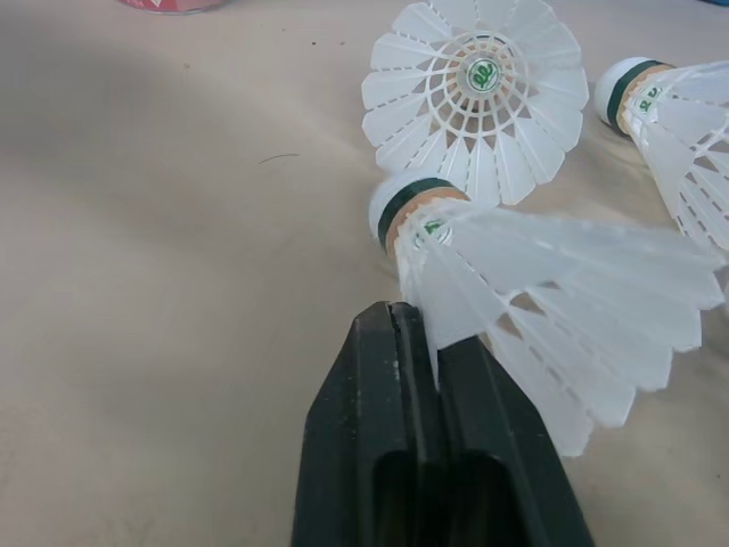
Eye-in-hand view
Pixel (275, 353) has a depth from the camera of 0.097 metres.
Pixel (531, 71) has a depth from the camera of 0.144 metres.
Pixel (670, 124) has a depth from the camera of 0.146 metres.
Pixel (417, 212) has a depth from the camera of 0.116 metres.
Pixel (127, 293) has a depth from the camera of 0.105 metres.
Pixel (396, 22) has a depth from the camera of 0.140 metres.
